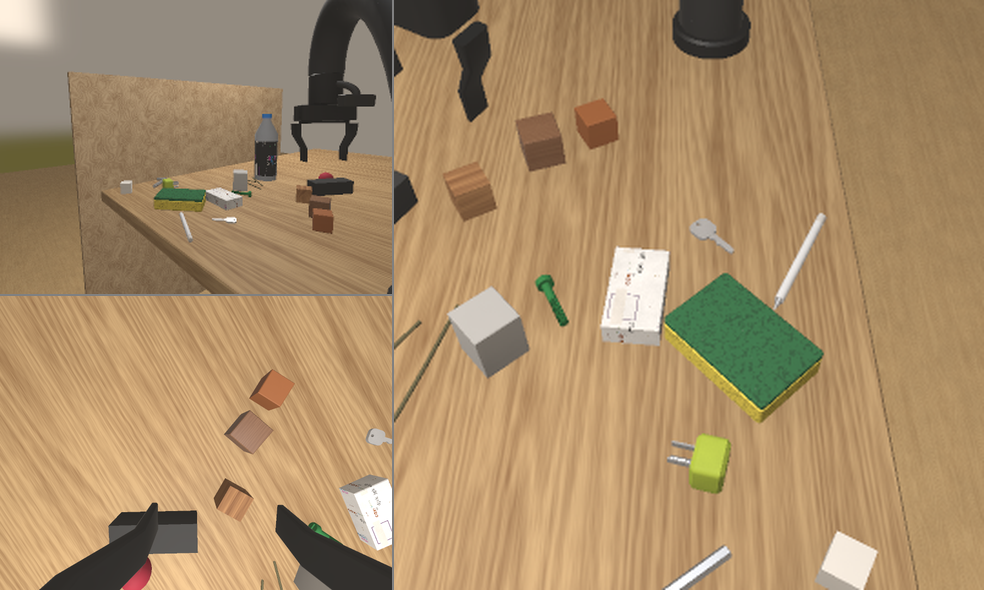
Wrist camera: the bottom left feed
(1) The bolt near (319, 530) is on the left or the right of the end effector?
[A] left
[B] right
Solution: B
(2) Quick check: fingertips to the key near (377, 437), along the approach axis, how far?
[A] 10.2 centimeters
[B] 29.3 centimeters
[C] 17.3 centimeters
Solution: A
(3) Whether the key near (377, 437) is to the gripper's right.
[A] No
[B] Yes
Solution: B
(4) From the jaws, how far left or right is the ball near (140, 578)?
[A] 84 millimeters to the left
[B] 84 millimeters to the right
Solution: A
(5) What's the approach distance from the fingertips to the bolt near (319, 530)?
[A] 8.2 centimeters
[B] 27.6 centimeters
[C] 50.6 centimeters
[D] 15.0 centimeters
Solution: A
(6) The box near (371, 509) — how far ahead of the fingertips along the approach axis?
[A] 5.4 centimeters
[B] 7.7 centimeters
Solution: B
